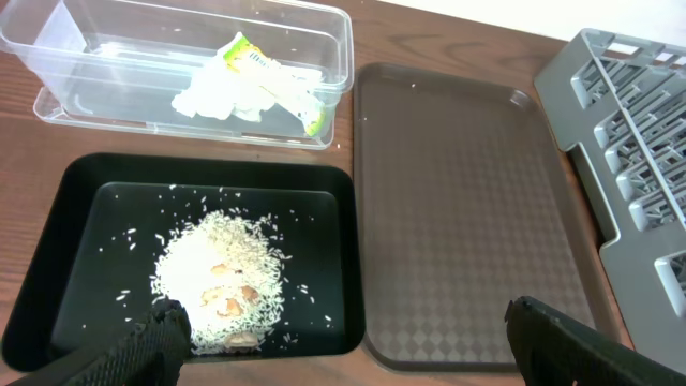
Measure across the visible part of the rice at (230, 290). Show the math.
True size ≈ 13.4 cm
Edge pixels: (185, 226), (263, 338)
Apparent size = √((263 − 185)² + (338 − 226)²) = 136 px
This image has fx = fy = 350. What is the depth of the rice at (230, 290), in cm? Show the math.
Depth = focal length × true size / apparent size = 350 × 13.4 / 136 = 34.5 cm
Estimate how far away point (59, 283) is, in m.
0.296
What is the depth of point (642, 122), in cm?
52.5
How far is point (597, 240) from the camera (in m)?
0.453
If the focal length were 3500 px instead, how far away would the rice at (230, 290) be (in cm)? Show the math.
Depth = focal length × true size / apparent size = 3500 × 13.4 / 136 = 344.9 cm
